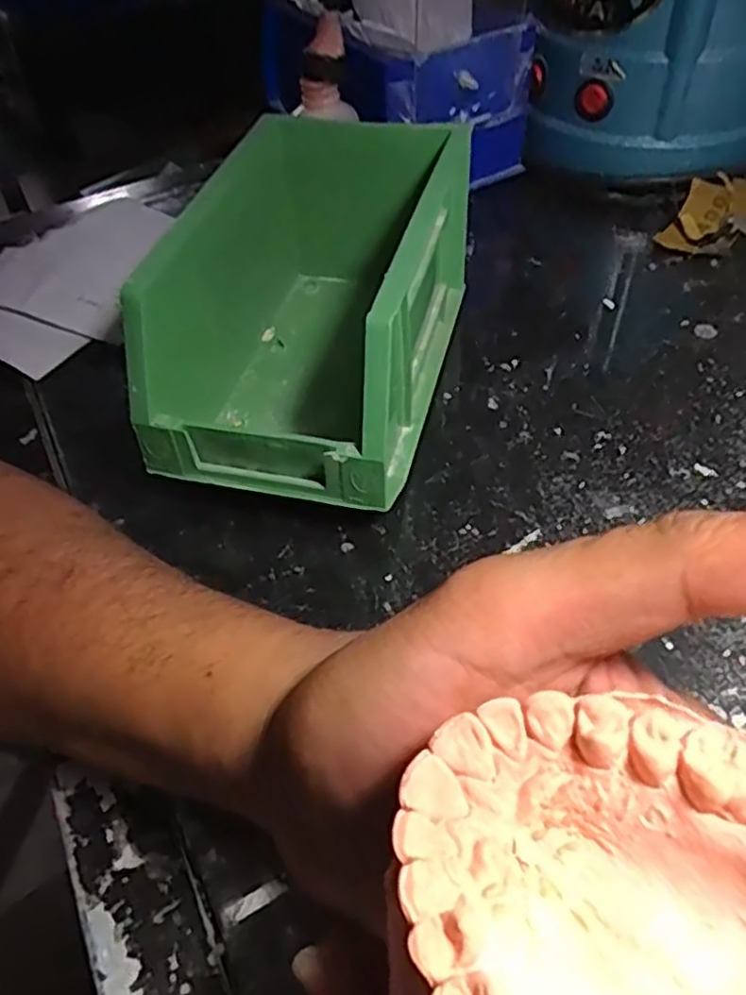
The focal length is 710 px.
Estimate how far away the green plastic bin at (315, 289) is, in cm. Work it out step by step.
Opposite edges: (293, 117), (293, 499)
True size ≈ 16.6 cm
Size in pixels = 499 − 117 = 382 px
Distance from the camera = focal length × true size / size in pixels = 710 × 16.6 / 382 = 30.9 cm
